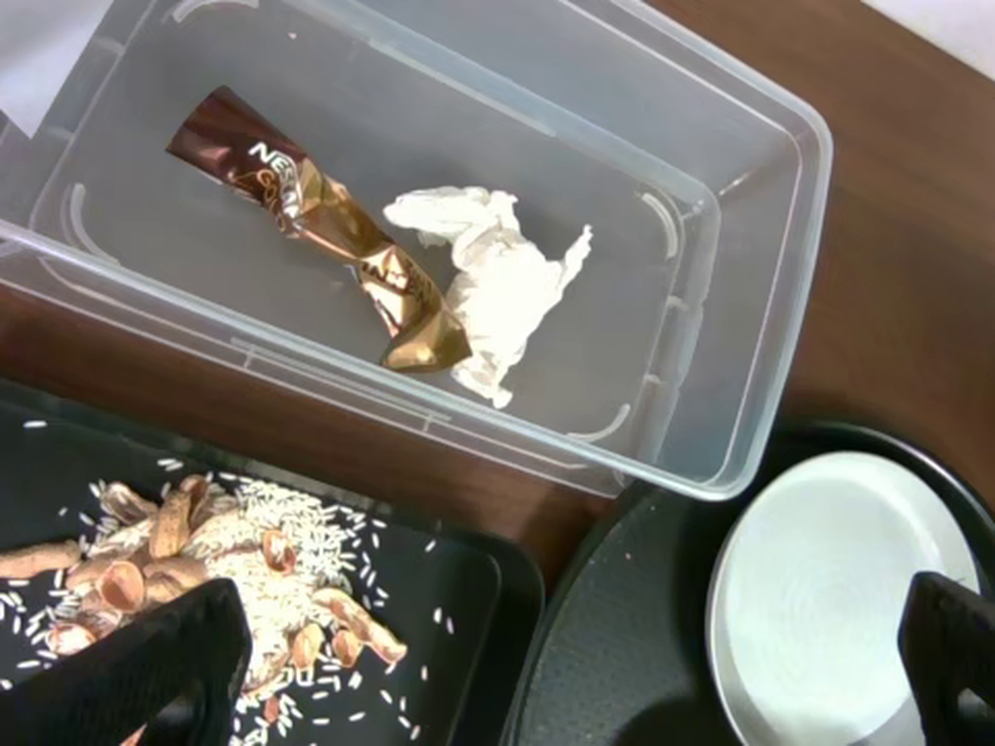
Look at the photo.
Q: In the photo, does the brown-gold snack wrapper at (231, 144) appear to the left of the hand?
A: yes
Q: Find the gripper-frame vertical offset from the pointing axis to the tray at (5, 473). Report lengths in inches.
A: Shift 3.2 inches down.
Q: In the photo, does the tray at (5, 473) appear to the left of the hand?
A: yes
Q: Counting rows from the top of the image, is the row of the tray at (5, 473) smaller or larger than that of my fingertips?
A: The row number is smaller for the tray at (5, 473).
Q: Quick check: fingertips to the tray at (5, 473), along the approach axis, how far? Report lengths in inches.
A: Something like 5.9 inches.
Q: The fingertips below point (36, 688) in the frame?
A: No.
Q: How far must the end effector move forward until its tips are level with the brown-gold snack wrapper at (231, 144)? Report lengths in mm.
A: Approximately 218 millimetres.
